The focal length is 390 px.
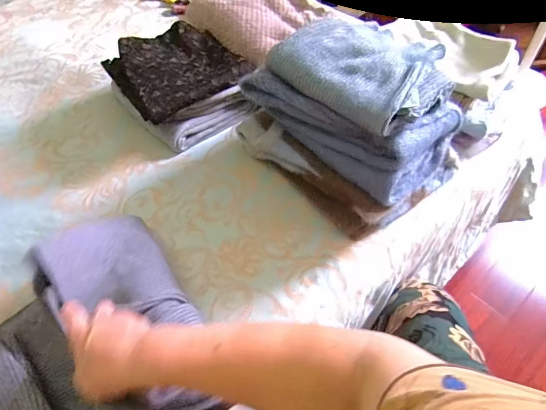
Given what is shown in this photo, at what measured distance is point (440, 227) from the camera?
733 millimetres

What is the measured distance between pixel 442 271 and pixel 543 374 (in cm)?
58.3

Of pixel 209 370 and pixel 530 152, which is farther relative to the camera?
pixel 530 152

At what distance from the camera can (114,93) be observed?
0.921 metres

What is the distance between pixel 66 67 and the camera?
40.05 inches

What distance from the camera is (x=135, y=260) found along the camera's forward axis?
558 mm

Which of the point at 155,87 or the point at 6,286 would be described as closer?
the point at 6,286

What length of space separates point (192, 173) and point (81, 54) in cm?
58.2

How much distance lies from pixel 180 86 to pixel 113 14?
691mm

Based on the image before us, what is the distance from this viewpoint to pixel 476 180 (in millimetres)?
772

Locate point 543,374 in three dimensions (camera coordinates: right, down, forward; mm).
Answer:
(790, 494, 1130)

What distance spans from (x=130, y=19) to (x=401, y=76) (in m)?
0.999

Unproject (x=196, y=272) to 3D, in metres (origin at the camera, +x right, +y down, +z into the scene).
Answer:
(-0.124, 0.109, 0.627)

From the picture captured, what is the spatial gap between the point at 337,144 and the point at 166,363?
399 millimetres

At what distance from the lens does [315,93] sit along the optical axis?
0.586 m

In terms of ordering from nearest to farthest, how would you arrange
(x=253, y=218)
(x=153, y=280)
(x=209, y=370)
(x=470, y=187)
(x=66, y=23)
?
(x=209, y=370) < (x=153, y=280) < (x=253, y=218) < (x=470, y=187) < (x=66, y=23)

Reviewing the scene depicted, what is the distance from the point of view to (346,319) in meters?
0.607

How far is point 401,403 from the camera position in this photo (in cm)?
24.7

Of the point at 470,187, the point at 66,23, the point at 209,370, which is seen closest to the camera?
the point at 209,370

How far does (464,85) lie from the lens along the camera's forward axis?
2.353ft

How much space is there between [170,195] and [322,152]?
30.4cm

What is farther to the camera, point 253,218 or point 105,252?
point 253,218

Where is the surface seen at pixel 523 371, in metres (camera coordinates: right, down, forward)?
(0.720, 0.480, 1.114)
